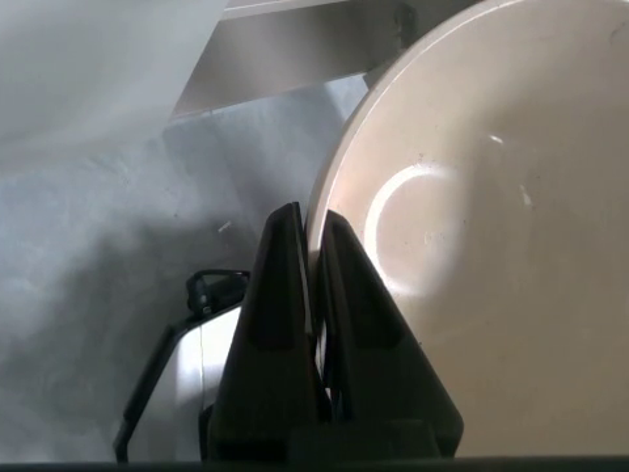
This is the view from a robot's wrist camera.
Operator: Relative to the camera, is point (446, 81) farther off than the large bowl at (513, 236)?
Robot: No.
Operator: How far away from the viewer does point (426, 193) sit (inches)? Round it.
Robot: 6 in.
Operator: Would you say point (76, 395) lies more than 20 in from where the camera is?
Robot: Yes.
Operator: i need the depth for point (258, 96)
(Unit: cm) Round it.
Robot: 65 cm.
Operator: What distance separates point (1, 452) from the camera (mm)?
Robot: 579 mm.
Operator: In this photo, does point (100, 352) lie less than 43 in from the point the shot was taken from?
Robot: Yes.
